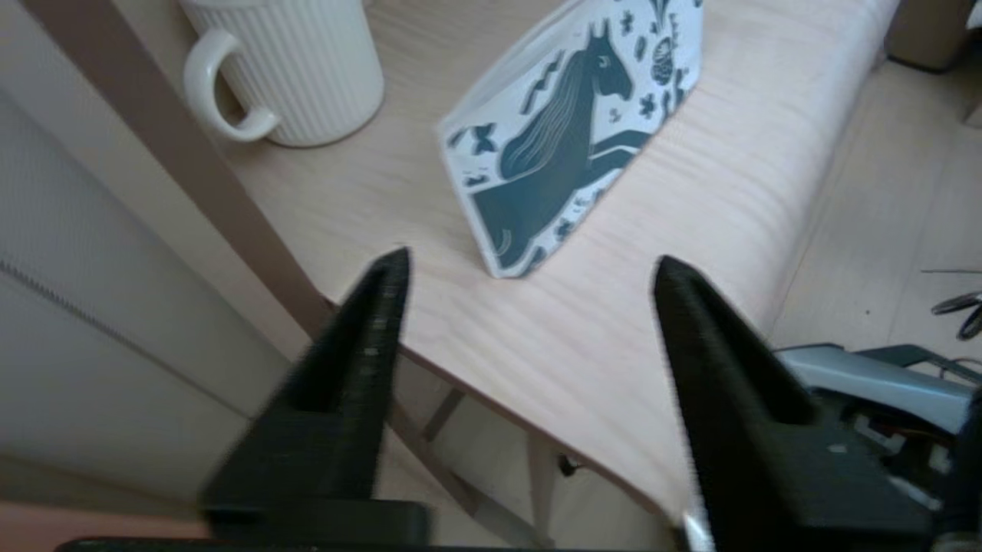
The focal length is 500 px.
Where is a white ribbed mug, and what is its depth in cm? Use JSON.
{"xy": [291, 48], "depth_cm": 25.9}
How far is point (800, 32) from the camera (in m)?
0.327
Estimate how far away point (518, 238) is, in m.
0.238
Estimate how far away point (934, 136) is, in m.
1.232
